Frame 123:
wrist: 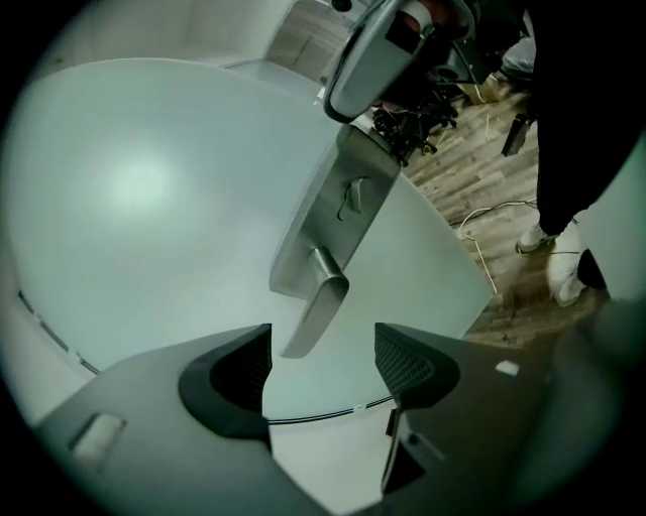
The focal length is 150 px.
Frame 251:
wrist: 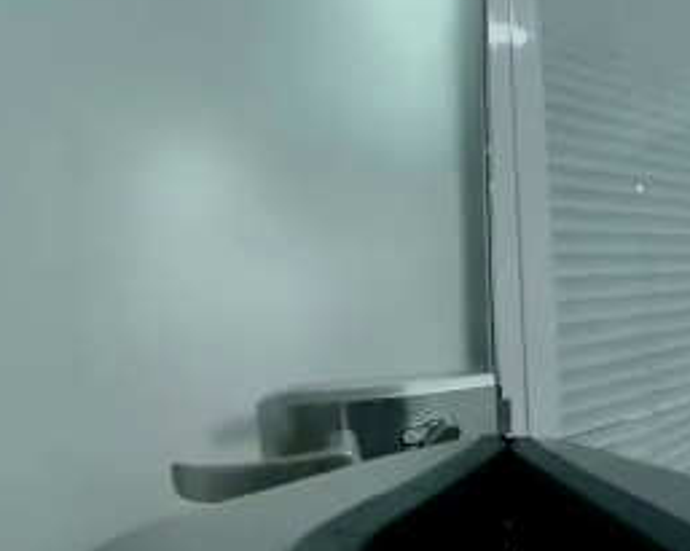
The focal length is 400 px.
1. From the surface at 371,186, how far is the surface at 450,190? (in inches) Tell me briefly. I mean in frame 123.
Around 53.4 in, point to point.
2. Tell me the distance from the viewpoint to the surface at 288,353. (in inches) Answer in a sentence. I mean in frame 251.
The camera is 12.5 in from the surface at 288,353.
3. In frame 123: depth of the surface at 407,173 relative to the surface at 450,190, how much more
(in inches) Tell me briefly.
Roughly 16.7 in.
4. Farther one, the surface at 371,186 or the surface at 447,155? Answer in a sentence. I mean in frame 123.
I'd go with the surface at 447,155.
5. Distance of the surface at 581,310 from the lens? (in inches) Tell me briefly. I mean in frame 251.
About 12.4 in from the camera.
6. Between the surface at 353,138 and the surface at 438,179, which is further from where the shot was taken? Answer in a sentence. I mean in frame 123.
The surface at 438,179 lies farther out.
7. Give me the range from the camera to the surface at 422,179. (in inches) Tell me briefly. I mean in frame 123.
Maybe 47.8 in.
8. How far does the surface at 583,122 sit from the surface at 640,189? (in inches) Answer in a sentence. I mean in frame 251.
The distance is about 3.7 in.
